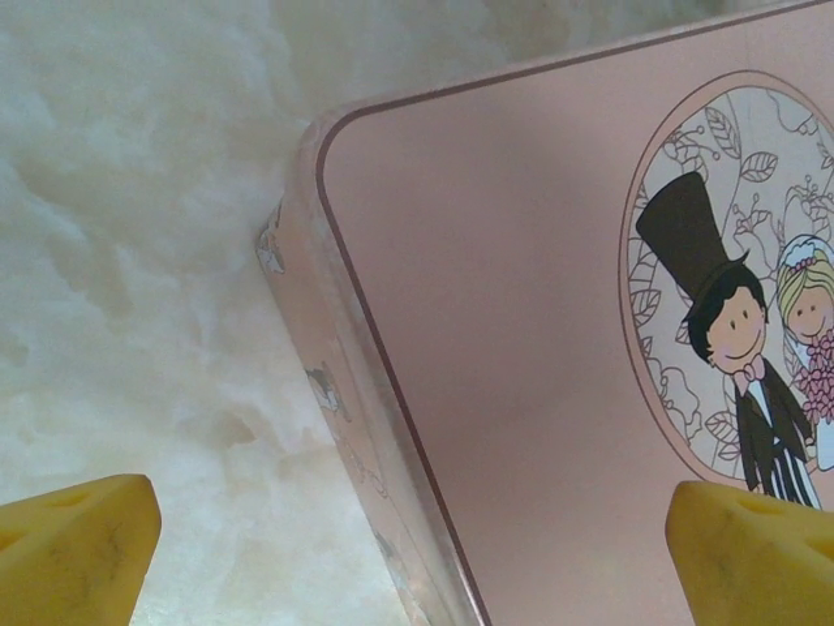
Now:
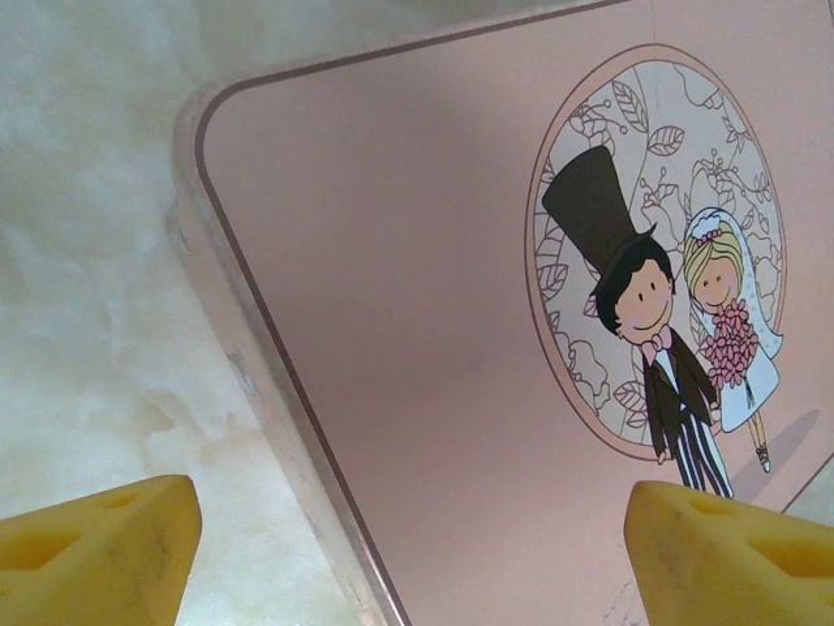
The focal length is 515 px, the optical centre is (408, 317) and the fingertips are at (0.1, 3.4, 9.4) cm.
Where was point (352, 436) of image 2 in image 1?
[450, 454]
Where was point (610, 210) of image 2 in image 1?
[703, 237]
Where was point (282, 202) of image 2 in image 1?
[392, 224]
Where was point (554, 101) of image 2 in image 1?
[648, 127]
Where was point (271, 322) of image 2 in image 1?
[379, 339]
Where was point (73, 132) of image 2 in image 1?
[176, 156]
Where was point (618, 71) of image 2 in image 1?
[711, 97]
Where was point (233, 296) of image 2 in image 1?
[344, 312]
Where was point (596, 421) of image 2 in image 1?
[687, 452]
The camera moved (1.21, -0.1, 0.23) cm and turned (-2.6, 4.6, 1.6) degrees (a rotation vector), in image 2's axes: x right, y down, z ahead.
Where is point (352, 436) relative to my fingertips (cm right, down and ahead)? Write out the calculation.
In image 1: (450, 454)
Lens distortion: small
Without the rotation = (450, 454) rotated by (2.6, -4.6, -1.6) degrees = (412, 428)
Disparity in x = 412 − 352 = 60 px
Pixels from centre = 412 − 408 = 4 px
Depth = (focal length × move right − pixels from centre × move ahead) ÷ disparity = (515 × 1.21 − 4 × 0.23) ÷ 60 = (623.15 − 0.92) ÷ 60 = 622.23 ÷ 60 = 10.4 cm
Right of the camera = (x − centre x) × depth ÷ focal length = (352 − 408) × 10.4 ÷ 515 = -1.1 cm
Down from the camera = (y − centre y) × depth ÷ focal length = (436 − 317) × 10.4 ÷ 515 = 2.4 cm
Offset = (right, down, depth) − fingertips = (-1.1, 2.4, 10.4) − (0.1, 3.4, 9.4) = (-1.2, -1.0, 1.0) cm
Would the fingertips close on that exact spot? maybe
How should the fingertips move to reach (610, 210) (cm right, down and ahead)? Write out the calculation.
In image 1: (703, 237)
Lens distortion: small
Without the rotation = (703, 237) rotated by (2.6, -4.6, -1.6) degrees = (650, 209)
Disparity in x = 650 − 610 = 40 px
Pixels from centre = 650 − 408 = 242 px
Depth = (focal length × move right − pixels from centre × move ahead) ÷ disparity = (515 × 1.21 − 242 × 0.23) ÷ 40 = (623.15 − 55.66) ÷ 40 = 567.49 ÷ 40 = 14.2 cm
Right of the camera = (x − centre x) × depth ÷ focal length = (610 − 408) × 14.2 ÷ 515 = 5.6 cm
Down from the camera = (y − centre y) × depth ÷ focal length = (210 − 317) × 14.2 ÷ 515 = -3.0 cm
Offset = (right, down, depth) − fingertips = (5.6, -3.0, 14.2) − (0.1, 3.4, 9.4) = (5.5, -6.4, 4.8) cm
Would the fingertips close on that exact spot? no
